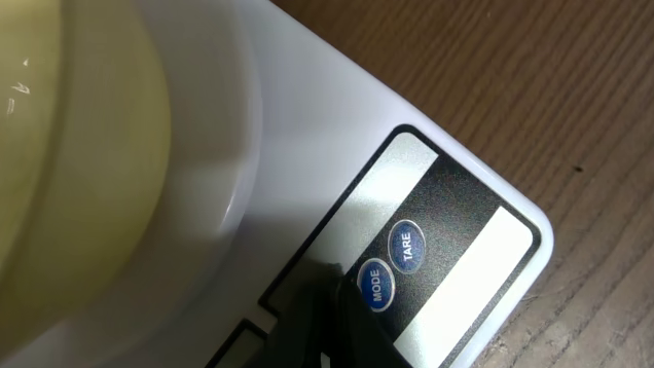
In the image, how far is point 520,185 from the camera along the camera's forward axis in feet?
0.376

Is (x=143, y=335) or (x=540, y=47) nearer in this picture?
(x=143, y=335)

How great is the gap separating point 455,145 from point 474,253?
0.105 ft

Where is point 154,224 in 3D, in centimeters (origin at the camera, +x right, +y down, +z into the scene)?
(-4.4, 1.0, 8.5)

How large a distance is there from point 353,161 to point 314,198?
0.016 metres

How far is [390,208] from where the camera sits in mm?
96

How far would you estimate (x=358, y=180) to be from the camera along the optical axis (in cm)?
9.7

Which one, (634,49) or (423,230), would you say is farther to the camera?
(634,49)

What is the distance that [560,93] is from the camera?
0.117 m

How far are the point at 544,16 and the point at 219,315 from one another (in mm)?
149

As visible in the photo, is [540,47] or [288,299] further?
[540,47]

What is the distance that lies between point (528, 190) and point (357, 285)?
69 millimetres

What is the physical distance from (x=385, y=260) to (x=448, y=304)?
23 mm

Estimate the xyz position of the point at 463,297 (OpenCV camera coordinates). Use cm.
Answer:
(4.0, 3.3, 9.7)

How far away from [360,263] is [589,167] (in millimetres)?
88

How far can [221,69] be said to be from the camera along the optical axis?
0.088 m

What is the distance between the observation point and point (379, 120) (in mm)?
98

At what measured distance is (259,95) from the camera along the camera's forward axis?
9.6cm

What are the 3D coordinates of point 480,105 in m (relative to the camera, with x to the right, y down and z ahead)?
(0.055, -0.028, 0.118)

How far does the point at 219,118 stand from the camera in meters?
0.087

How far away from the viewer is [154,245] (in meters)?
0.085
